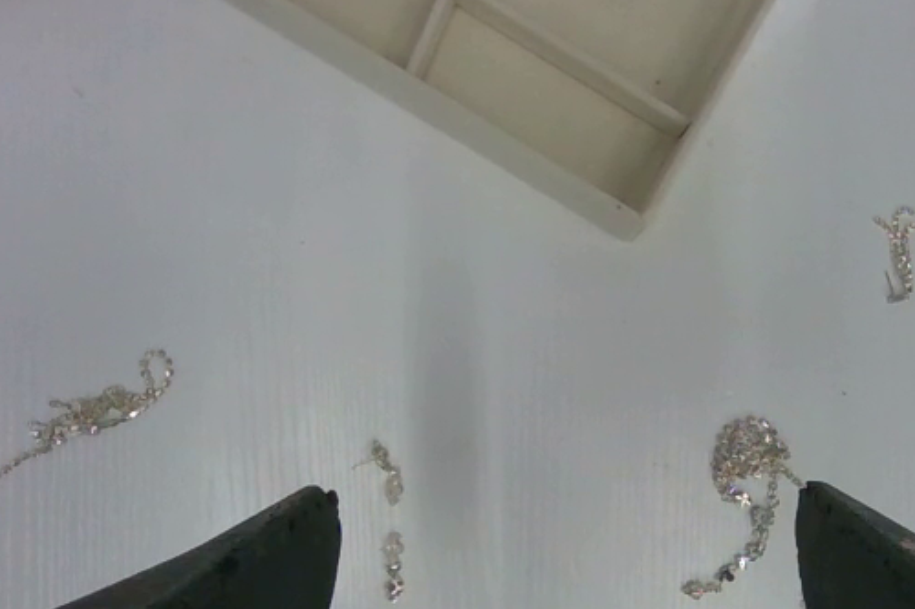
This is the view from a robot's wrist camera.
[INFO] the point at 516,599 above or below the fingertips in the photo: below
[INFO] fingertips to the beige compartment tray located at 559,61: 22.4 cm
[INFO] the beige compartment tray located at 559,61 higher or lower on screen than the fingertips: higher
